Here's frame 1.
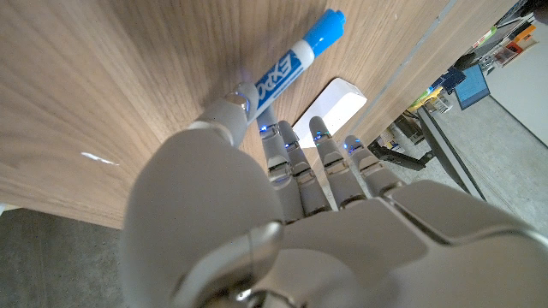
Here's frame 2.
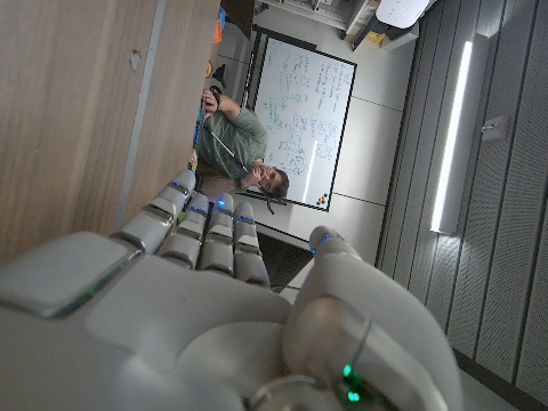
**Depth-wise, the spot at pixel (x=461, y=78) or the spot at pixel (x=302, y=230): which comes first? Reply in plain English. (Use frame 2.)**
The spot at pixel (x=461, y=78), I think.

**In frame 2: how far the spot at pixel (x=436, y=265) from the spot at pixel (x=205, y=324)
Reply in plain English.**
I'd say 85.8 inches.

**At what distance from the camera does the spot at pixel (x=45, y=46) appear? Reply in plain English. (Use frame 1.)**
It's roughly 3.7 inches from the lens.

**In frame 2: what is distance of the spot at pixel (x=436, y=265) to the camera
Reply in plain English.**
Approximately 72.1 inches.

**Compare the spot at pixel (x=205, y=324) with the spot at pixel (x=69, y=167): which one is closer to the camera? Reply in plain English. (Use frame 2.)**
The spot at pixel (x=205, y=324) is closer.

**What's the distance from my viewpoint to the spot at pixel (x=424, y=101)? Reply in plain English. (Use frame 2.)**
About 92.9 inches.

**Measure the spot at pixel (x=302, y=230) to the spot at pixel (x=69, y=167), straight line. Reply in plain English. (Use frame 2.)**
About 93.4 inches, straight-line.

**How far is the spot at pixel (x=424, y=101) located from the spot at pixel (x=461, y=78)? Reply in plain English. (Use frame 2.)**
Estimated: 22.7 inches.

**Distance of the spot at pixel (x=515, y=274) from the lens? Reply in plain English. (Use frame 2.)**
Somewhere near 51.8 inches.

